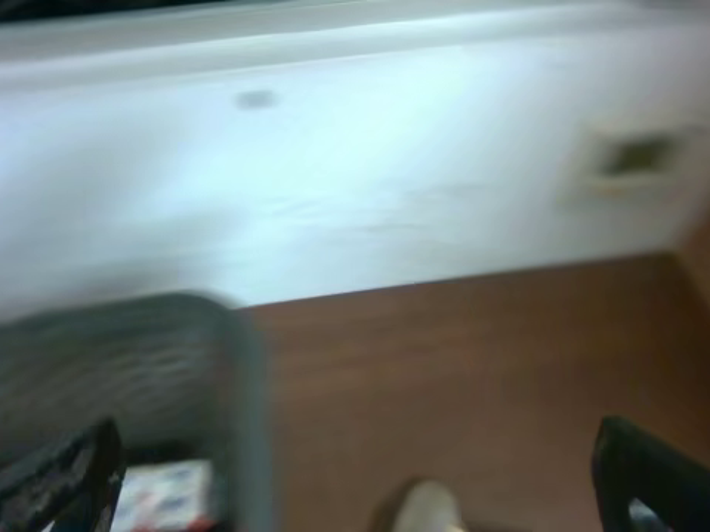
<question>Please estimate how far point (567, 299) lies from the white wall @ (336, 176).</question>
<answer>0.391 m</answer>
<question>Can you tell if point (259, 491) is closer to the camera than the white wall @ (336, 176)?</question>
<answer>Yes</answer>
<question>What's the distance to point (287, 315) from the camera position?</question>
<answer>0.674 m</answer>
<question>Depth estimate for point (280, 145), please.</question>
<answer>0.456 m</answer>
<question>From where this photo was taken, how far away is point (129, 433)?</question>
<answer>0.496 m</answer>
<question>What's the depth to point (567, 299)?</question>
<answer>0.675 m</answer>
